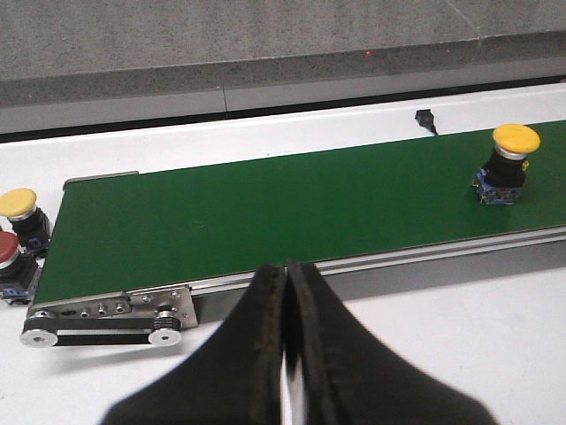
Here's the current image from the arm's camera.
Estimate the distance that separates the spot at pixel (116, 317) and the spot at pixel (546, 334). In mm, please. Digits only.

388

Now find how far the spot at pixel (383, 31) is from the spot at pixel (476, 287). In mm, please. Digits only.

383

Find the depth of the spot at pixel (116, 317). In mm, please. Digits only.

372

